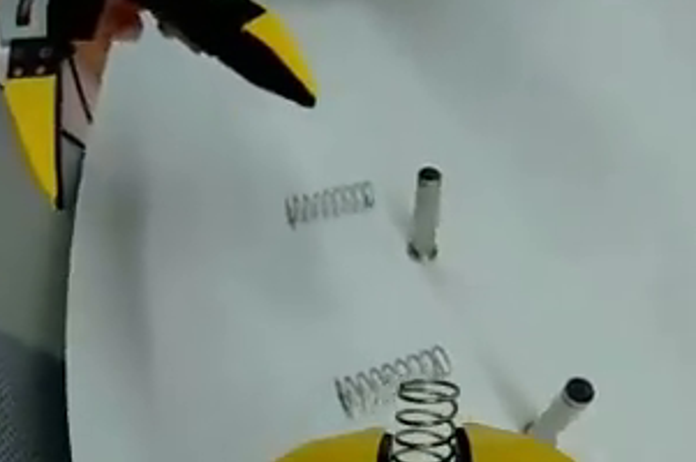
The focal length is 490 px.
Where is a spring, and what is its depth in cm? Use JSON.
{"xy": [364, 393], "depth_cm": 21.3}
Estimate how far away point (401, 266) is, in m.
0.27
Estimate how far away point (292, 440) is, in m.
0.20
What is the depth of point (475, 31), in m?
0.48
